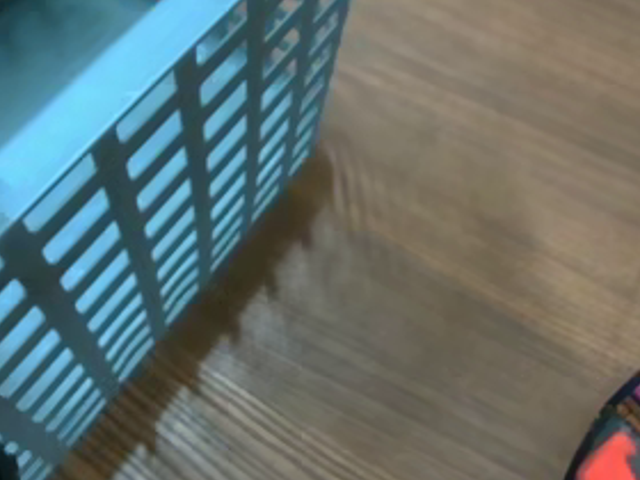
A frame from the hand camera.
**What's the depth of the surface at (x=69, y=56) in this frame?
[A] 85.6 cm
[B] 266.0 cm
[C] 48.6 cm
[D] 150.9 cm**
C

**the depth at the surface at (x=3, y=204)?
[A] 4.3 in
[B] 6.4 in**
B

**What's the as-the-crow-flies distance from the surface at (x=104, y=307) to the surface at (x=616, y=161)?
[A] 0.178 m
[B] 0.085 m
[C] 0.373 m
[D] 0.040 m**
C

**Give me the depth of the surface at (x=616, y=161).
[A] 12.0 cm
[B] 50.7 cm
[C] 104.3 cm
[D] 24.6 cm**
B

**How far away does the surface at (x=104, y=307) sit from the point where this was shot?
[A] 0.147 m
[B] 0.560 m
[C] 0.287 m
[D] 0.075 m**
C

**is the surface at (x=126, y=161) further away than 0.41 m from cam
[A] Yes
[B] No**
B

